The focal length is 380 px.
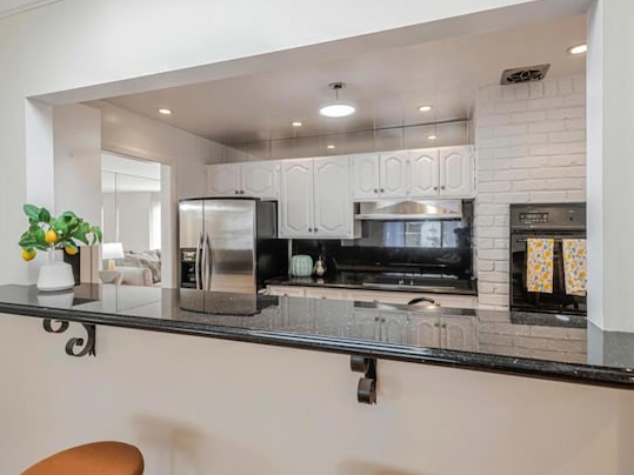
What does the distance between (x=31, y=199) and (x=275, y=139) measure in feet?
9.67

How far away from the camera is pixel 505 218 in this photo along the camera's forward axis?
286cm

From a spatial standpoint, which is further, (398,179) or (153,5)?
(398,179)

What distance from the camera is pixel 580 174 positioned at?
2665 mm

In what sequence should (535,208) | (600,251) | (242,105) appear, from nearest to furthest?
(600,251)
(535,208)
(242,105)

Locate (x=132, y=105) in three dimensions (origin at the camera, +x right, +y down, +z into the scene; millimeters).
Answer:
(-1547, -1112, 3246)

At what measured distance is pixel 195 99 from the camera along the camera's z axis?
123 inches

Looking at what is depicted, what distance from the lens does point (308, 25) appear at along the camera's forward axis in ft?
4.07

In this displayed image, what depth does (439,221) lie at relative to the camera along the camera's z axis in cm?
376

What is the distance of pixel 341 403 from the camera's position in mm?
1208

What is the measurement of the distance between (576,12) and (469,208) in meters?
2.70

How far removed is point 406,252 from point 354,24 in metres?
2.96

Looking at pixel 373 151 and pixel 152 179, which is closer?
pixel 373 151

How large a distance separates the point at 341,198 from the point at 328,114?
1.14 metres

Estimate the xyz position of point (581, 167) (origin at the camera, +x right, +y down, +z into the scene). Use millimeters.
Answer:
(1890, -499, 2655)

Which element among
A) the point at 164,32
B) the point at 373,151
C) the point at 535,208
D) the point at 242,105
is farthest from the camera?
the point at 373,151

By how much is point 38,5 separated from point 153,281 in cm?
473

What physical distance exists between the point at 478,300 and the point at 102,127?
3.34 m

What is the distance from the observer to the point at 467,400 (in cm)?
106

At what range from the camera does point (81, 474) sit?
3.92 ft

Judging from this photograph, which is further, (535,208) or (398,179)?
(398,179)

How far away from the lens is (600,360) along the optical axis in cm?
73

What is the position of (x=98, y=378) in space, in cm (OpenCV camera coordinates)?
(-92, 59, 163)
